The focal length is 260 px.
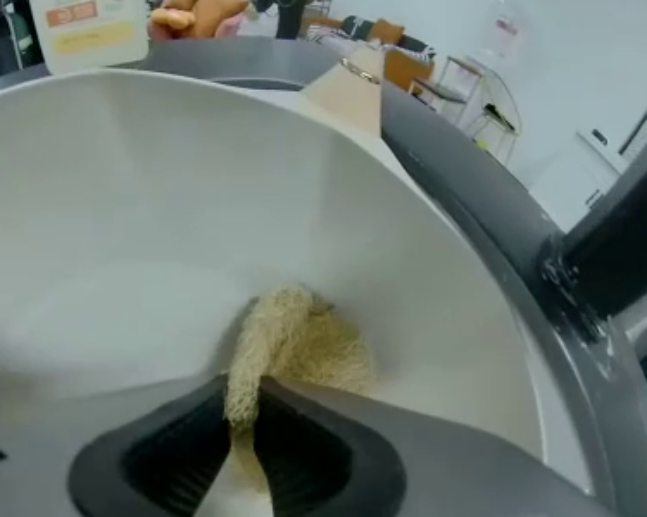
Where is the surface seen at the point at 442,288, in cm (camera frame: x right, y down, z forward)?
(6.0, 1.5, 13.1)

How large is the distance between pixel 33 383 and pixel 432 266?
204 millimetres

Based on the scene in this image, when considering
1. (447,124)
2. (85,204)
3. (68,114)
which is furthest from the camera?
(447,124)

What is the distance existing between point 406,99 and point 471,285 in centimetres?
17.2

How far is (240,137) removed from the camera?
0.120 metres

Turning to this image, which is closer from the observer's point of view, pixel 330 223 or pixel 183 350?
pixel 183 350

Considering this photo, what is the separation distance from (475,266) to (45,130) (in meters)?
0.207

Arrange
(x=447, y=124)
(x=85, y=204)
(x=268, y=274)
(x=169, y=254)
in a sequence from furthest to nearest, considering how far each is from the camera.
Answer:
(x=447, y=124) > (x=268, y=274) > (x=169, y=254) > (x=85, y=204)

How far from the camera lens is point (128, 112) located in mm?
89

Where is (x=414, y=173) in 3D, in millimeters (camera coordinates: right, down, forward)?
(53, -47, 145)

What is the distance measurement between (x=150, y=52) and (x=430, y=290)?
309mm

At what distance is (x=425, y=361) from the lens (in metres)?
0.135

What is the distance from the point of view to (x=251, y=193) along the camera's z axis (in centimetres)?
13.7

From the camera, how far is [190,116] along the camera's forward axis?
105mm

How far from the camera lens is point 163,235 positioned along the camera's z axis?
0.121 metres

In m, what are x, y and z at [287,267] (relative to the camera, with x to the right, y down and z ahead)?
(-0.021, 0.006, 0.154)

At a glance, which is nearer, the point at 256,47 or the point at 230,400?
the point at 230,400

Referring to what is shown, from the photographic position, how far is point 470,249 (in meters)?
0.125

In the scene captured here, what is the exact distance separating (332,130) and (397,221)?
0.057m

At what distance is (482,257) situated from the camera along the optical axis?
126 mm

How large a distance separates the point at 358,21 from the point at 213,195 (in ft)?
13.095

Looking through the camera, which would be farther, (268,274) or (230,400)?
(268,274)

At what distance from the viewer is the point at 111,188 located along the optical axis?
0.098 metres
